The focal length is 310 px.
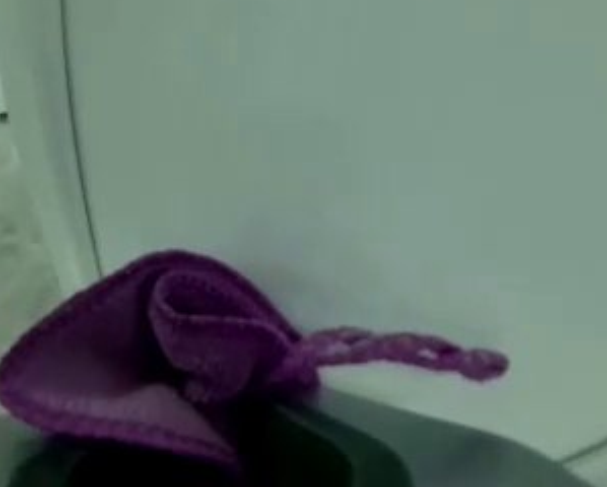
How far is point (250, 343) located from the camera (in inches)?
3.70

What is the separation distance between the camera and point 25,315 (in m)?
0.348

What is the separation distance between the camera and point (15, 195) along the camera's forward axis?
0.490 m

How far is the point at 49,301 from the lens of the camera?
0.383 m

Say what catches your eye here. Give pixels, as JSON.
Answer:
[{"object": "bunched purple cloth", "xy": [153, 356]}]

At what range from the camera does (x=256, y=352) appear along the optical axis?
0.311 feet

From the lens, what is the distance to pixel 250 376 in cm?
9.4

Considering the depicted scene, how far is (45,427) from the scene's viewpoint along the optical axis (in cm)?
4.7
